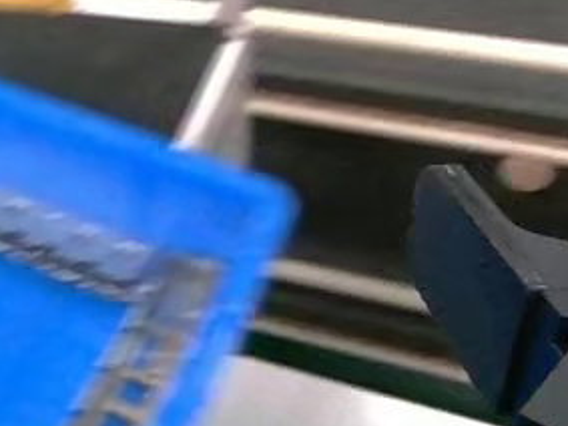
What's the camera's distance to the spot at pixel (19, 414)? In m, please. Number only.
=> 0.363
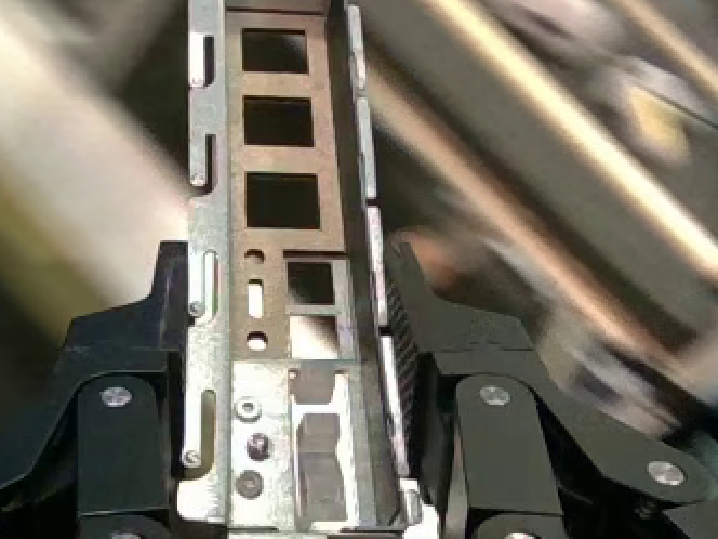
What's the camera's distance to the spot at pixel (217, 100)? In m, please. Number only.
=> 0.185
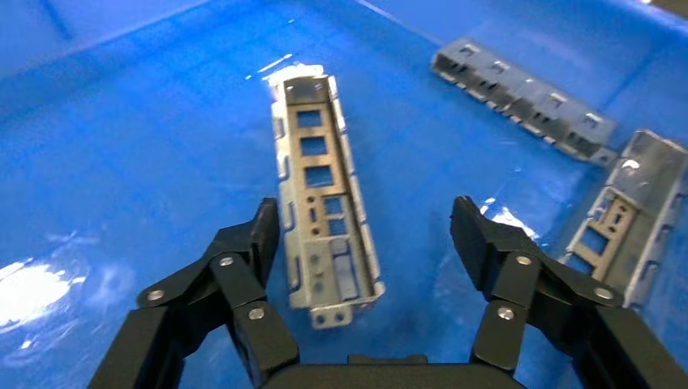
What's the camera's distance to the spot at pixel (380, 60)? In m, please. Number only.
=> 0.248
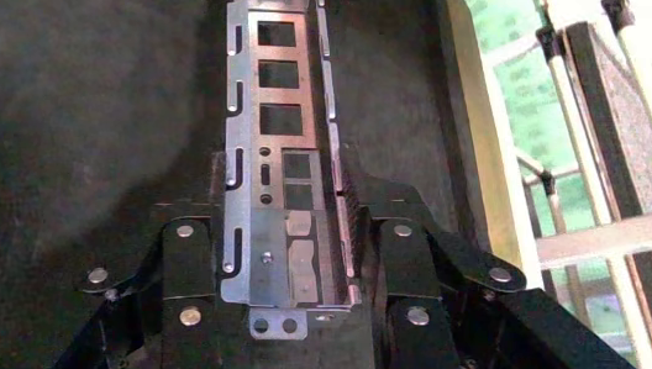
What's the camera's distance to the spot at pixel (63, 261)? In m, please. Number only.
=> 0.133
